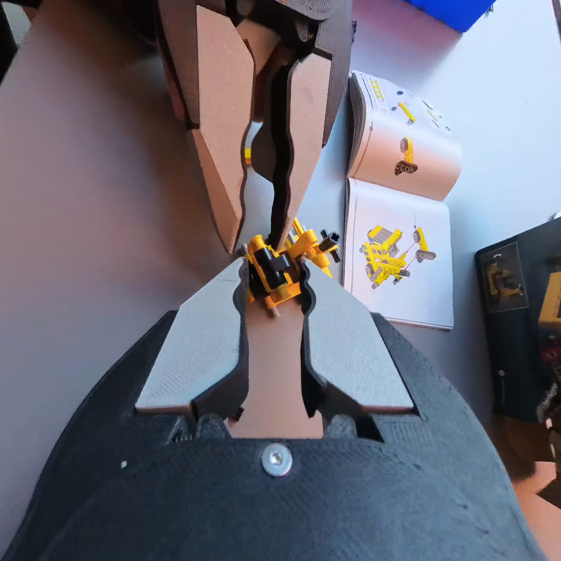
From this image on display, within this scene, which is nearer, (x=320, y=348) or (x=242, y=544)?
(x=242, y=544)

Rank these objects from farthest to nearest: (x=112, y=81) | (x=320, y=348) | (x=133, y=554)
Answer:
1. (x=112, y=81)
2. (x=320, y=348)
3. (x=133, y=554)

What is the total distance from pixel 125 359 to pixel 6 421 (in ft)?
0.395

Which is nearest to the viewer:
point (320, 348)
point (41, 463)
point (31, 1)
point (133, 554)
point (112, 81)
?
point (133, 554)

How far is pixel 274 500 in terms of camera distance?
4.4cm

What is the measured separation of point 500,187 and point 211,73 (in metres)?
0.311

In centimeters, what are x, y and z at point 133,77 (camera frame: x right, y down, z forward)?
(-11.1, -15.4, 19.2)

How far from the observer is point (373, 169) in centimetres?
22.0

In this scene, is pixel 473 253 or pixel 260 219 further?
pixel 473 253

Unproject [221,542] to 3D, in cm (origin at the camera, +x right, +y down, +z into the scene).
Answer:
(-0.9, 4.1, 3.9)

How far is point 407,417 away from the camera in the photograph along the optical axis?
0.062 metres

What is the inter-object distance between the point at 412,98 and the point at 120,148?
0.845ft

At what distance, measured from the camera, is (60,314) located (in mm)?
144

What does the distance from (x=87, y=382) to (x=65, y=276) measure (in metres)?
0.064

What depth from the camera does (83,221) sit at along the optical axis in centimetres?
15.9

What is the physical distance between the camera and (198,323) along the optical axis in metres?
0.088

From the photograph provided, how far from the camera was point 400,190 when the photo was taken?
0.769 feet

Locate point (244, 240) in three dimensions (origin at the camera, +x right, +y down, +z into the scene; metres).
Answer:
(-0.026, -0.030, 0.185)

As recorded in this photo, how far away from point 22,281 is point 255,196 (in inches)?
6.08

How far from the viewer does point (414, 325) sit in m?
0.206

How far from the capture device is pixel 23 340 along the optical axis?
137 millimetres

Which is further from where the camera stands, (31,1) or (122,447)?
(31,1)

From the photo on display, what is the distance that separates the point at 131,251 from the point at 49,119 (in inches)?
4.18
